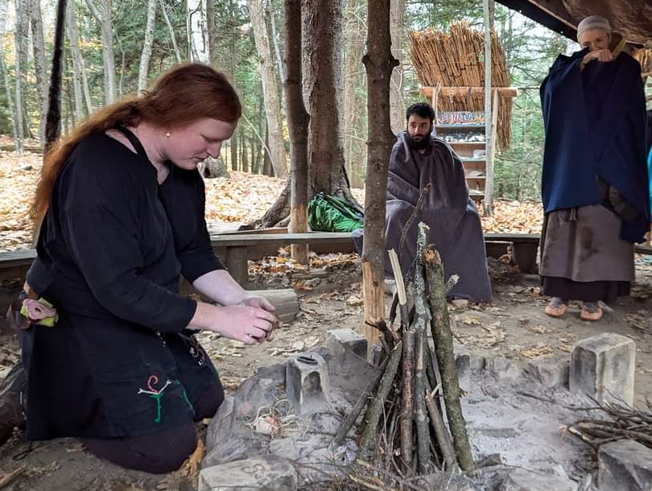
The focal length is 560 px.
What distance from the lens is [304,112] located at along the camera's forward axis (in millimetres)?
5252

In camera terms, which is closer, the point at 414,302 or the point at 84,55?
the point at 414,302

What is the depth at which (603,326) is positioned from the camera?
4105mm

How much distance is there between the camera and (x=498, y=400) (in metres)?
2.32

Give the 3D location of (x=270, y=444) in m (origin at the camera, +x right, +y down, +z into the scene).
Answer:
(-0.20, 0.72, 2.01)

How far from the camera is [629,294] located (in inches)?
167

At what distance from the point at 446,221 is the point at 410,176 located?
1.72 ft

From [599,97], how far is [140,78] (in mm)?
12481

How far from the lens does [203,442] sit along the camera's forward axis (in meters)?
2.40

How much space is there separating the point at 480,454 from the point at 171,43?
16454mm

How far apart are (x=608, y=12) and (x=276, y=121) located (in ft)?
25.5

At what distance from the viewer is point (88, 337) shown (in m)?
2.15

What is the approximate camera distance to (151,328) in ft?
7.07

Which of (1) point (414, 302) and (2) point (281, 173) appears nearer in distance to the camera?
(1) point (414, 302)

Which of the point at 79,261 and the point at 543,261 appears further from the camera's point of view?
the point at 543,261

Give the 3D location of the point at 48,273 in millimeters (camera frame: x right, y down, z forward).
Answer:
(-1080, 108, 2192)

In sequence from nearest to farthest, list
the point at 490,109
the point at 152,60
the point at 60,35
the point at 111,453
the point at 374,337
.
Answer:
1. the point at 111,453
2. the point at 374,337
3. the point at 60,35
4. the point at 490,109
5. the point at 152,60

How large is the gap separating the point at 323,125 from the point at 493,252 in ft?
7.40

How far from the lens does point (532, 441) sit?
2.03 meters

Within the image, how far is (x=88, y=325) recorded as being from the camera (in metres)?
2.16

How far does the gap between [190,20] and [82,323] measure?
24.9ft

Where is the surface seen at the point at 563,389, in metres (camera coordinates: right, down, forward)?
(1.01, 0.62, 2.35)

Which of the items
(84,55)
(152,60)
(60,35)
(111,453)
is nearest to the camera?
(111,453)
